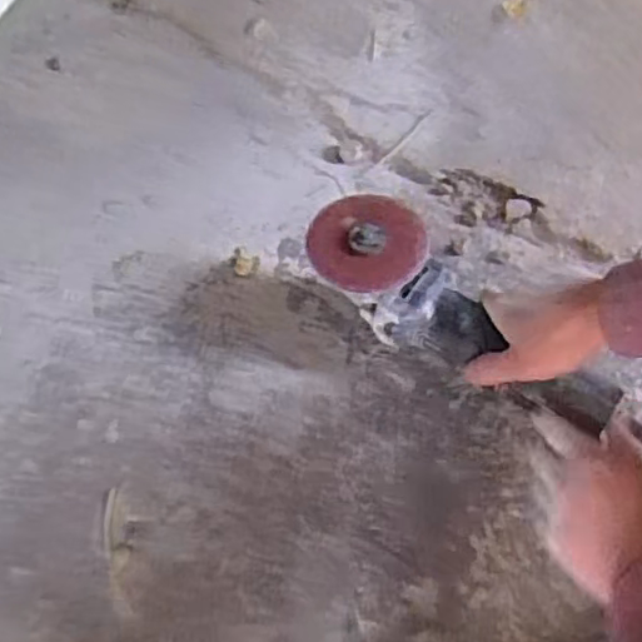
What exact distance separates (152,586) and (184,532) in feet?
0.141

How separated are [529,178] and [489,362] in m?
0.251

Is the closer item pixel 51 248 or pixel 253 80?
pixel 51 248

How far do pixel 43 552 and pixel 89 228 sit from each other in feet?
0.971

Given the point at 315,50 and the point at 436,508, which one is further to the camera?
the point at 315,50

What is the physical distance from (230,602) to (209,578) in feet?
0.079

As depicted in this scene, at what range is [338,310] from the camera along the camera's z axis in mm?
719

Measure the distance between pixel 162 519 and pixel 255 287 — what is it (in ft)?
0.712

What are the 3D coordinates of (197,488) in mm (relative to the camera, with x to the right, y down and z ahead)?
(-94, 129, 646)

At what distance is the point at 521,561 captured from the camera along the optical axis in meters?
0.602

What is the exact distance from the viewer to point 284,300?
0.729m

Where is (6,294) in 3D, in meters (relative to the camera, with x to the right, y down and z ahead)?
(-0.275, -0.025, 0.745)

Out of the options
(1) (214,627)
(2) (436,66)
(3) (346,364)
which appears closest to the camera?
(1) (214,627)

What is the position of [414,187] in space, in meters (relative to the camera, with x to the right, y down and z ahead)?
(0.093, -0.133, 0.780)

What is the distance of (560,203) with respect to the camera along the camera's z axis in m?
0.747

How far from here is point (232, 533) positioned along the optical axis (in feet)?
2.062

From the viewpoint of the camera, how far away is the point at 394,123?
2.666 feet

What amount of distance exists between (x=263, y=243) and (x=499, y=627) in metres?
0.390

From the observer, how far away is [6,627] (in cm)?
60.6

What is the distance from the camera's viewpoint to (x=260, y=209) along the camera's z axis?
77.8 cm

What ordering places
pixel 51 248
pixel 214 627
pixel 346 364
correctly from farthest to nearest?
pixel 51 248
pixel 346 364
pixel 214 627

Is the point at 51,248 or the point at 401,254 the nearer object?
the point at 401,254

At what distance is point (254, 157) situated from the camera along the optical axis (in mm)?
815
